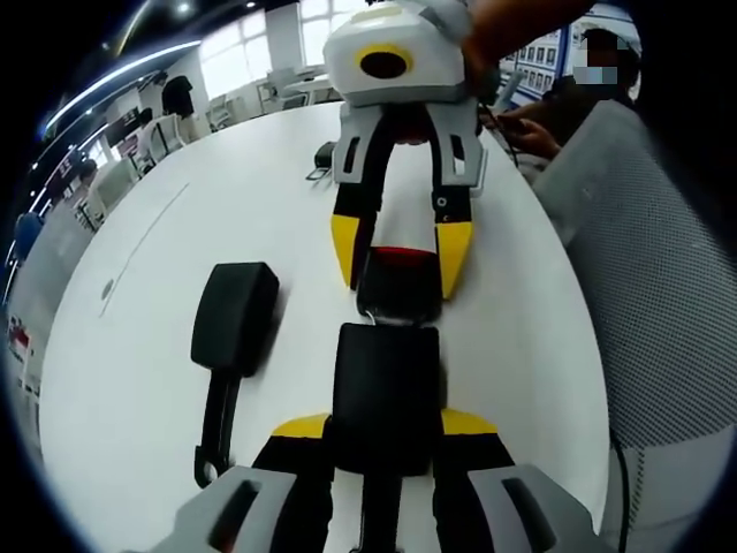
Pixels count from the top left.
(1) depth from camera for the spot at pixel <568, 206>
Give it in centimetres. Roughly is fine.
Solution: It's 20 cm away.
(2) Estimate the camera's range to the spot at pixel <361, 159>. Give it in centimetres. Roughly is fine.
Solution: Roughly 14 cm from the viewpoint.
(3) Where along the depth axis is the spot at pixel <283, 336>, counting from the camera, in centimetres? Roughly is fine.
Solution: Its depth is about 15 cm.
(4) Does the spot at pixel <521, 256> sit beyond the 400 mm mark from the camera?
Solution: No
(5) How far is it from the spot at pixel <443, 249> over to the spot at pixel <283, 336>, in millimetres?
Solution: Best guess: 114 mm.
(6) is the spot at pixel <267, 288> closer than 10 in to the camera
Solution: Yes
